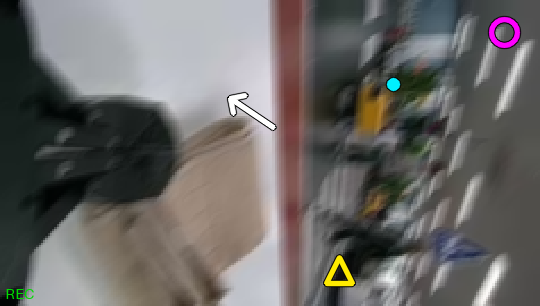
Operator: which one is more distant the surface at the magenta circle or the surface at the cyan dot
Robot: the surface at the cyan dot
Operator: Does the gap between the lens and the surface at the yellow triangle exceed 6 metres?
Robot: yes
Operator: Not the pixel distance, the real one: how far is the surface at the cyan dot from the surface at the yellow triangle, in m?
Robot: 6.12 metres
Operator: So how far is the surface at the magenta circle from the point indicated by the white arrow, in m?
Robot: 8.03 metres
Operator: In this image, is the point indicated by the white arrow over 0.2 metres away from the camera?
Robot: yes
